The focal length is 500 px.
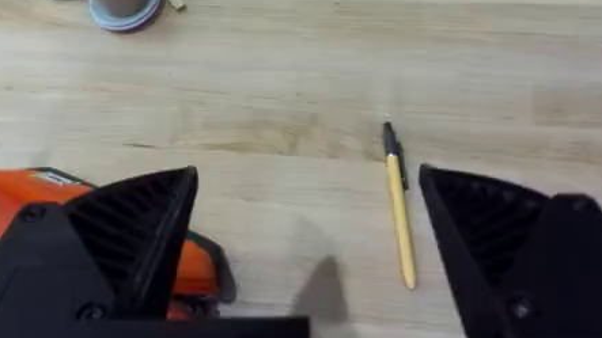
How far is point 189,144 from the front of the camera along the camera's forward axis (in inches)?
18.75

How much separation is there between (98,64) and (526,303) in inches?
20.15

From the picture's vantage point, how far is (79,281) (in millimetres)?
120

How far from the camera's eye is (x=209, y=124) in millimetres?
482

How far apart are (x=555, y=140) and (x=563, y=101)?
0.135 ft

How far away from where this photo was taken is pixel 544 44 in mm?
468

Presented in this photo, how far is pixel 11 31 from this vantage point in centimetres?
55.7

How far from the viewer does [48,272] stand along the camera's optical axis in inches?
4.84

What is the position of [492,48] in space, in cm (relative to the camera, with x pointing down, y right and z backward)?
(-11.7, 18.5, -47.3)

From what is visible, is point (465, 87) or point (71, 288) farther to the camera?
point (465, 87)

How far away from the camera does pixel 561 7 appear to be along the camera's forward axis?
0.480 meters

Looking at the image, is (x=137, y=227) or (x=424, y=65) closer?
(x=137, y=227)

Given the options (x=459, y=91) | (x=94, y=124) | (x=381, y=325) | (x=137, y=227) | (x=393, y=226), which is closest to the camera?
(x=137, y=227)

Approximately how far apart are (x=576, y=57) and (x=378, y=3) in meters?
0.197

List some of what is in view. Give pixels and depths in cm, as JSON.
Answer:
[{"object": "smooth yellow pen", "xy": [401, 221], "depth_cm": 41.7}]

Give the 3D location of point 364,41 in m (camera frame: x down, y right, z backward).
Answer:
(-0.129, 0.064, -0.494)

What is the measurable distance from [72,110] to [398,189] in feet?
1.104

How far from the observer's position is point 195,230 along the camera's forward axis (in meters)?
0.445
